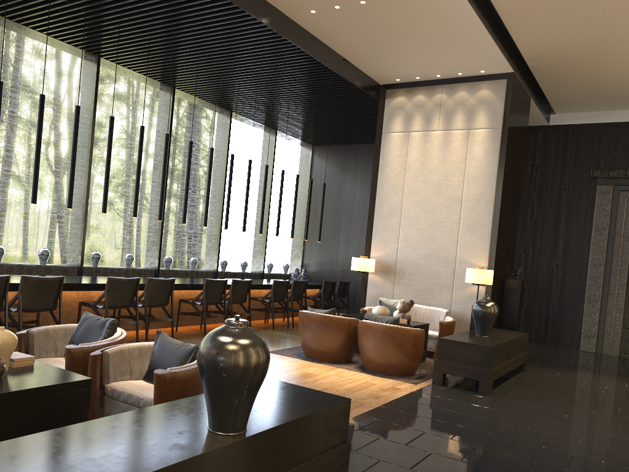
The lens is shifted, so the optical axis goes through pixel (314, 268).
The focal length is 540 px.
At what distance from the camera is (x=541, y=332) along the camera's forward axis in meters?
10.3

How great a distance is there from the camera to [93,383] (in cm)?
345

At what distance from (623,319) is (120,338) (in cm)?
911

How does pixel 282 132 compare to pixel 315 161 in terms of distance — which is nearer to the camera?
pixel 282 132

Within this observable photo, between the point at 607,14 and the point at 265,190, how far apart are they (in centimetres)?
579

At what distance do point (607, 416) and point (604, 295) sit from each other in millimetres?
5205

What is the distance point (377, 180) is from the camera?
895cm

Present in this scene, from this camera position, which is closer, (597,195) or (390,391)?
(390,391)

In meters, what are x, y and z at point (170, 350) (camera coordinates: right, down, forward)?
(-0.95, 0.54, 3.60)

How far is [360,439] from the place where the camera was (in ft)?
12.9

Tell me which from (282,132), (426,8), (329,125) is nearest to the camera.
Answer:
(426,8)

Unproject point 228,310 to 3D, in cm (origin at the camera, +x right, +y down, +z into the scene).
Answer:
(-138, 68, 876)

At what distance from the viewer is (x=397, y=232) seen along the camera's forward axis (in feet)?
28.7

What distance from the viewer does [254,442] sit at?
231 centimetres

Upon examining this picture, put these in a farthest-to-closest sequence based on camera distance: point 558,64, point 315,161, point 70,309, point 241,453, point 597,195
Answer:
point 315,161 → point 597,195 → point 558,64 → point 70,309 → point 241,453

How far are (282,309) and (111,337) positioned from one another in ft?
19.5

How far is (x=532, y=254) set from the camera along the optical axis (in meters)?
10.5

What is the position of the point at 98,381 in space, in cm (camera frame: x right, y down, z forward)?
(-138, 72, 347)

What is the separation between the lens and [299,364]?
6.38m

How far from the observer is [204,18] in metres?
6.44

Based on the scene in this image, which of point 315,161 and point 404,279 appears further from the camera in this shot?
point 315,161

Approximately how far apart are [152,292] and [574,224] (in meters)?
7.67

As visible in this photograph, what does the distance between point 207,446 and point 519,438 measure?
10.0ft
